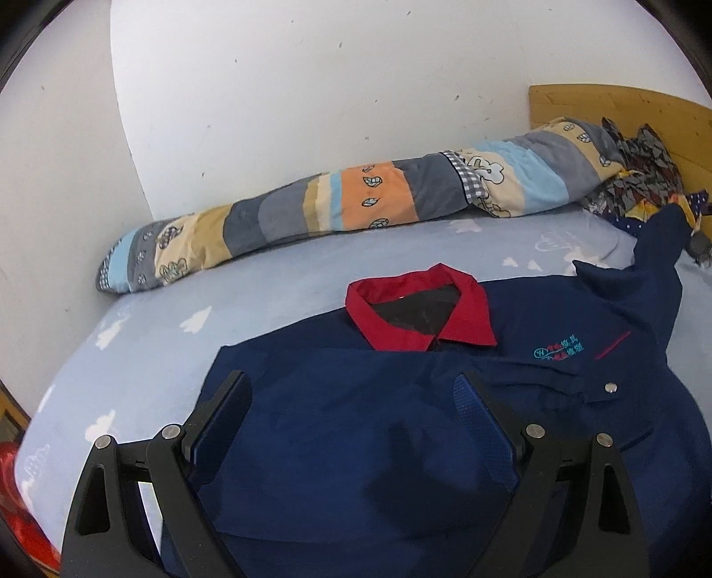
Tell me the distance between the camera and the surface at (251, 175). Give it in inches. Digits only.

38.9

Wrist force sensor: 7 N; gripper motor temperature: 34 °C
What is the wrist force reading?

The wrist force sensor reads 7 N.

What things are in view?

Navy shirt, rolled quilt, bed sheet, wooden headboard, patterned cloth, gripper fingers, white walls

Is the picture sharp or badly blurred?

The picture is reasonably sharp, with no bad blur.

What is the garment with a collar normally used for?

Wearing on the upper body

